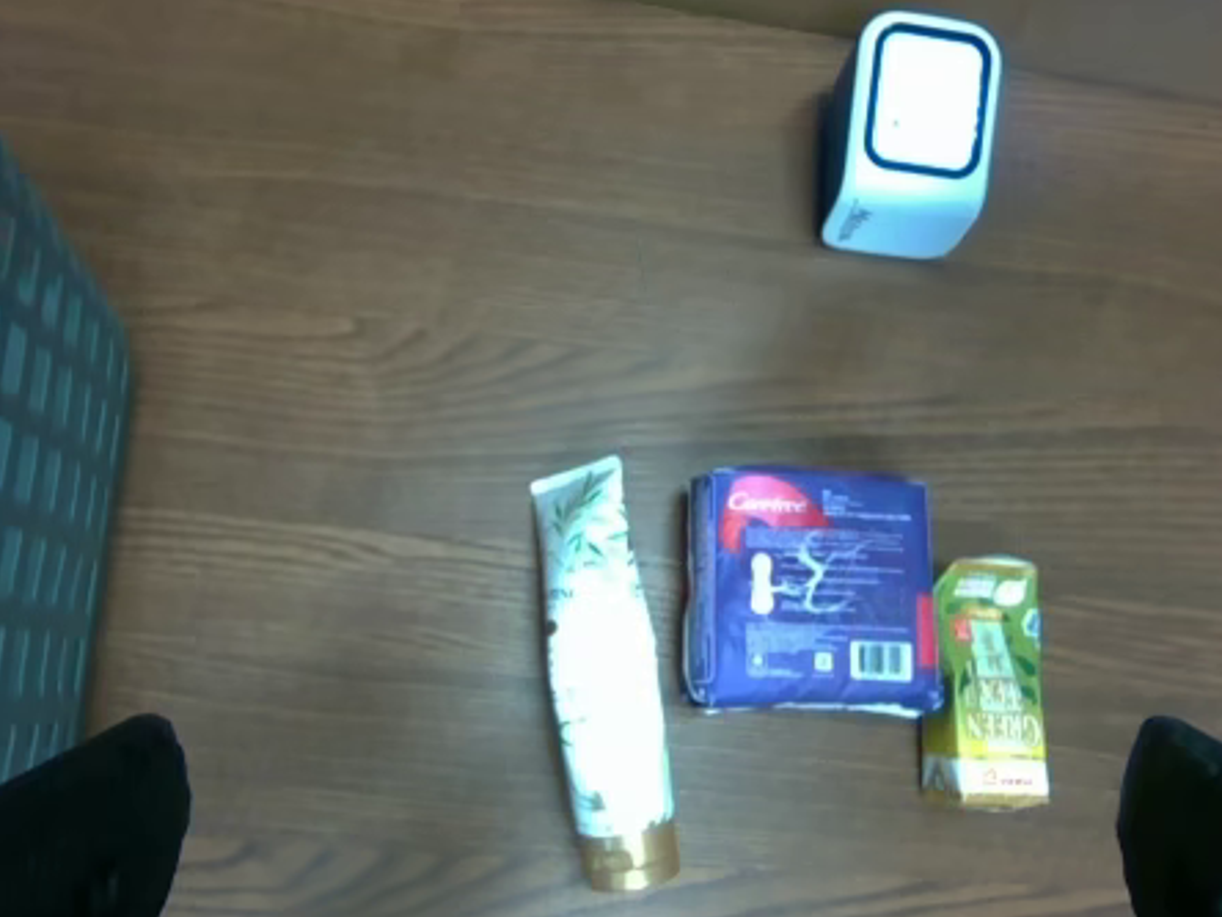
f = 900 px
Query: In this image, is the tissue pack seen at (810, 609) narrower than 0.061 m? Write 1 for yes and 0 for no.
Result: 0
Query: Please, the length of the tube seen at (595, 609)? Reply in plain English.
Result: I make the tube seen at (595, 609) about 0.208 m.
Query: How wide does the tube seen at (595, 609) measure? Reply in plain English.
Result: 0.053 m wide.
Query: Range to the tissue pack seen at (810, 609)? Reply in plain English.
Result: 0.457 m.
